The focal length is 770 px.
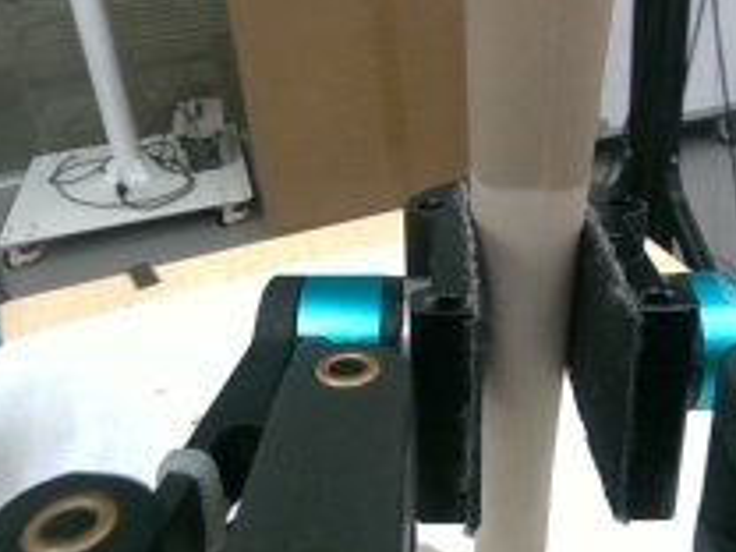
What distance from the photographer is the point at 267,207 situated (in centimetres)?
216.0

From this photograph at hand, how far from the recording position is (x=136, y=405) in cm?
55.7

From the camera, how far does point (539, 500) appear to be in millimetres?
118

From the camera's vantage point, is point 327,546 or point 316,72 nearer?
point 327,546

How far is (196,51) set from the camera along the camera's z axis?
2.544m

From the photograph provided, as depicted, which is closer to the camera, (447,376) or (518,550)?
(447,376)

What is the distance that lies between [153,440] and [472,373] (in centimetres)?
47.5

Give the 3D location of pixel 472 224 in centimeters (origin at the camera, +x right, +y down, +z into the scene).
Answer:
(1.3, -0.6, 9.3)

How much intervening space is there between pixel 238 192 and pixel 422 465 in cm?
217.8

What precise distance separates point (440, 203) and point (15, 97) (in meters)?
2.717

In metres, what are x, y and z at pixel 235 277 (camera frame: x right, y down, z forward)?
(-0.116, 0.000, 0.704)

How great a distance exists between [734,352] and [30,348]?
64.4 cm

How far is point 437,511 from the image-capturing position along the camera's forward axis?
8.5cm

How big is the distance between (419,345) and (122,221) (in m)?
2.187

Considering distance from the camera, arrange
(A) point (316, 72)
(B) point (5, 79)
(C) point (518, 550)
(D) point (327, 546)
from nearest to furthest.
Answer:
(D) point (327, 546) < (C) point (518, 550) < (A) point (316, 72) < (B) point (5, 79)

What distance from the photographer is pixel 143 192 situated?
2.285 metres

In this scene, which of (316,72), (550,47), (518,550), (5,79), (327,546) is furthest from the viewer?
(5,79)

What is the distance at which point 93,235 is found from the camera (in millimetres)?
2241

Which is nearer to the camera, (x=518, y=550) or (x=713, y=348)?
(x=713, y=348)

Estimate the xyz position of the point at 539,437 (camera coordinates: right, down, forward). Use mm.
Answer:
(24, 22, 107)

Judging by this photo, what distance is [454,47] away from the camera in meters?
2.005

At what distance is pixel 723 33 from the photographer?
223.3 cm
